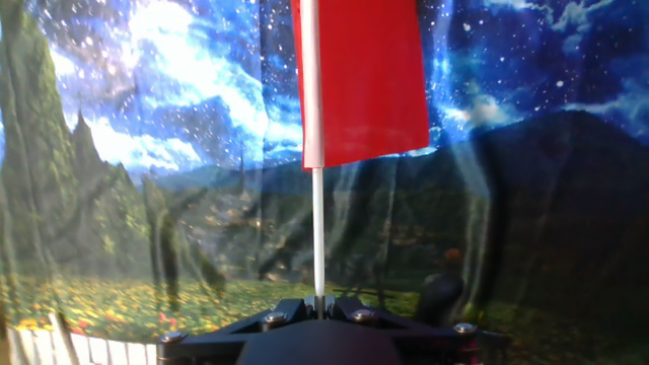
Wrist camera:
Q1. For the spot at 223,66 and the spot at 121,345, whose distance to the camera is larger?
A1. The spot at 121,345

